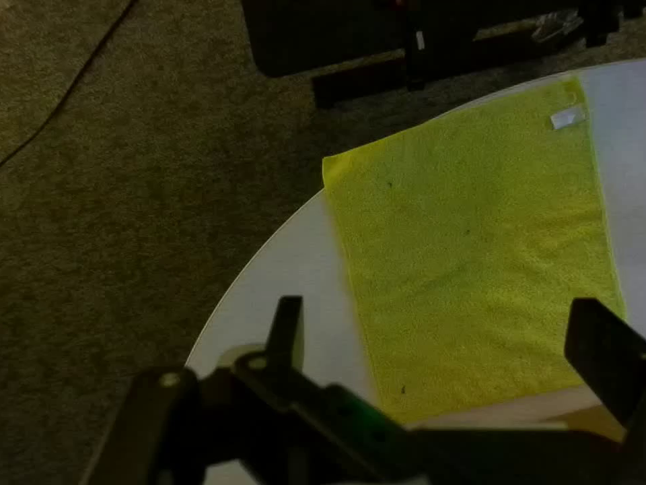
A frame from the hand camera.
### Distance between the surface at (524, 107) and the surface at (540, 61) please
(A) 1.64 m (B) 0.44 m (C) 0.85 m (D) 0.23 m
(C)

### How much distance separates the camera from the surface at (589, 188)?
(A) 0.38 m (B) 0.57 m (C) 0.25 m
(B)

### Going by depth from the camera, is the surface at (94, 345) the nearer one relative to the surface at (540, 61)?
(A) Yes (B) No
(B)

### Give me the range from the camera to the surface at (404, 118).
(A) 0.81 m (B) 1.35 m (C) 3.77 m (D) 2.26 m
(B)

